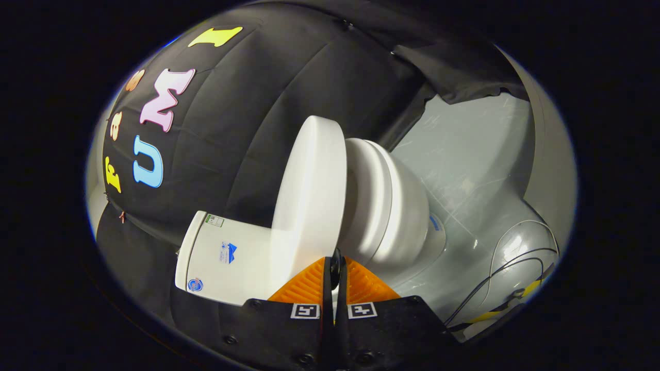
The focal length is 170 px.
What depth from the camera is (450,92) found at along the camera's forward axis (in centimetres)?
55.0

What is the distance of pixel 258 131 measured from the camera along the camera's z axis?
0.60 m

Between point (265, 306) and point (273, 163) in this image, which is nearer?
point (265, 306)

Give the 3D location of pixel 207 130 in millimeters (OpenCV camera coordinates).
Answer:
(-540, -302, 522)

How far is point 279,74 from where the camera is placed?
1.547 feet

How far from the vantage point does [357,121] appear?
681 millimetres

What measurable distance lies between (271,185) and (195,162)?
41.7 cm

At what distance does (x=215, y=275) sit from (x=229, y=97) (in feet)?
2.35

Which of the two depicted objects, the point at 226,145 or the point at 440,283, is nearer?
the point at 440,283

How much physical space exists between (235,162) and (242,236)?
39.3cm

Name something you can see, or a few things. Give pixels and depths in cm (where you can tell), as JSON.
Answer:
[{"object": "seat", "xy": [373, 199]}, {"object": "grey floor", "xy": [464, 170], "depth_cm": 44.3}, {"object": "tank", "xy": [222, 257], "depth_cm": 37.1}, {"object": "toilet lid", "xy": [309, 196]}]

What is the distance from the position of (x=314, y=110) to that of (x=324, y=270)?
668 mm

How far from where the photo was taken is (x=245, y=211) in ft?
2.68

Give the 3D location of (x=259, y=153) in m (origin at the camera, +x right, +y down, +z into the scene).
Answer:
(-0.321, -0.190, 0.659)

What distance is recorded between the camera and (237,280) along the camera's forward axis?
1.113 ft

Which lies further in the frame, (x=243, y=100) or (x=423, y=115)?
(x=423, y=115)

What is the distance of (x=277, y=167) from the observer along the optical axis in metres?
0.72

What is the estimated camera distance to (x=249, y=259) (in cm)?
41.1
